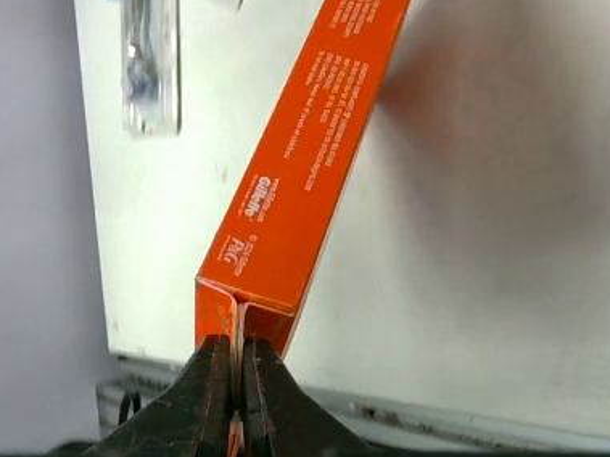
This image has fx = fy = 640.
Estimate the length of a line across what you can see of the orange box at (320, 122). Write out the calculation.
Real size ≈ 2.4 cm
Endpoints: (276, 106), (361, 137)
Apparent size = √((361 − 276)² + (137 − 106)²) = 90 px
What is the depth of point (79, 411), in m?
0.71
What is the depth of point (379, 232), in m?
0.31
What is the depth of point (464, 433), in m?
0.28
